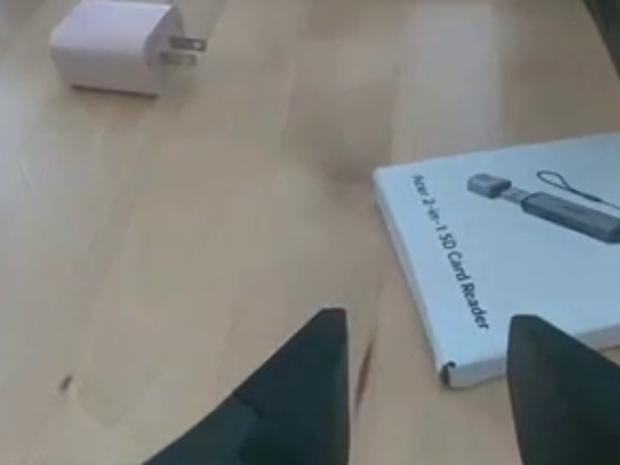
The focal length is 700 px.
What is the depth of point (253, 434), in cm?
6.6
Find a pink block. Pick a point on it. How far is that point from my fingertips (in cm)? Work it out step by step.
Where the fingertips would meet: pixel (453, 356), depth ~ 10.9 cm
Pink block: pixel (119, 47), depth ~ 28.5 cm
Forward = object depth - fingertip depth = 28.5 - 10.9 = 17.6 cm
Right of the fingertips ~ -12.0 cm
Down from the fingertips ~ -9.7 cm
Distance = sqrt(forward**2 + right**2 + down**2) = sqrt(17.6**2 + (-12.0)**2 + (-9.7)**2) = 23.4 cm
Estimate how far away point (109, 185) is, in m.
0.26
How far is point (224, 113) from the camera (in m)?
0.29
